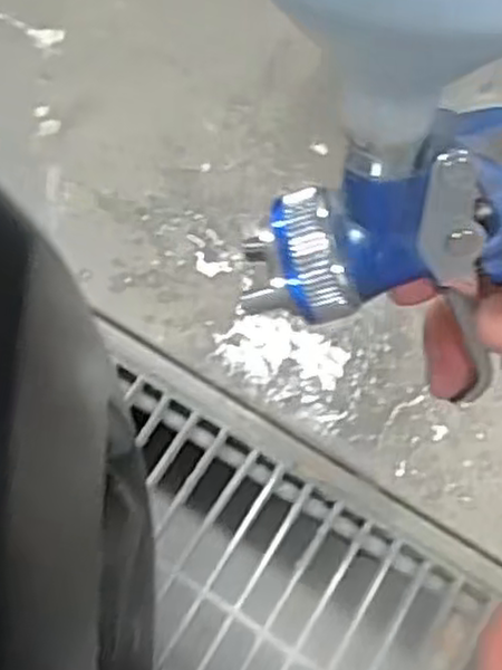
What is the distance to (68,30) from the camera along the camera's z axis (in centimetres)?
122.7

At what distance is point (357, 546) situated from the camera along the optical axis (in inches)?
39.46

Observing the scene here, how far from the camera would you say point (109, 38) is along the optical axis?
124.1 centimetres

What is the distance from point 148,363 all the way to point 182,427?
0.093m

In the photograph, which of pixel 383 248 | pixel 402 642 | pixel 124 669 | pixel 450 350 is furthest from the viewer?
pixel 402 642

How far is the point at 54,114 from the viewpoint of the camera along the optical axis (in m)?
1.171

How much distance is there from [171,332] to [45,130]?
36.0cm

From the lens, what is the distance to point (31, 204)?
1132 millimetres

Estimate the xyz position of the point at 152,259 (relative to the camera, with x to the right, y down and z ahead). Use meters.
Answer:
(-0.133, -0.103, 1.102)

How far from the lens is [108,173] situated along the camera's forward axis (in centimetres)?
114.2

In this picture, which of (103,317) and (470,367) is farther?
(103,317)

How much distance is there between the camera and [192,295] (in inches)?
42.65

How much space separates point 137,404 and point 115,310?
0.414ft

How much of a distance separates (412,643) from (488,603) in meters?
0.103

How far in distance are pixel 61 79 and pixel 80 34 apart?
3.90 inches

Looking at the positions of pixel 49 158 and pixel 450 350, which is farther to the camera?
pixel 49 158

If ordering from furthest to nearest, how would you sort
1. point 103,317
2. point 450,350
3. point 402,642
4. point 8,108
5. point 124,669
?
1. point 8,108
2. point 103,317
3. point 402,642
4. point 124,669
5. point 450,350

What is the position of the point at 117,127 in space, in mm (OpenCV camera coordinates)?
(-189, -297, 1161)

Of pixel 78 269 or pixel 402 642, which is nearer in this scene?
pixel 402 642

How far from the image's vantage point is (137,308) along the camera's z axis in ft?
3.507

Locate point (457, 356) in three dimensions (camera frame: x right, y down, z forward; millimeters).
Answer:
(68, 7, 260)

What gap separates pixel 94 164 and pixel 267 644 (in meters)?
0.679

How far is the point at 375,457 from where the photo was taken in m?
1.002
